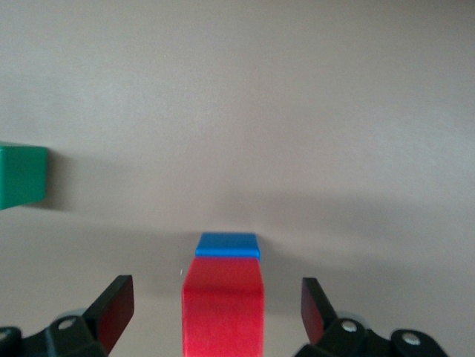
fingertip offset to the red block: 0.1 inches right / 0.7 inches down / 0.1 inches forward.
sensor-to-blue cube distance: 9.1 inches.
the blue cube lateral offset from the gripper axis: 0.1 inches right.
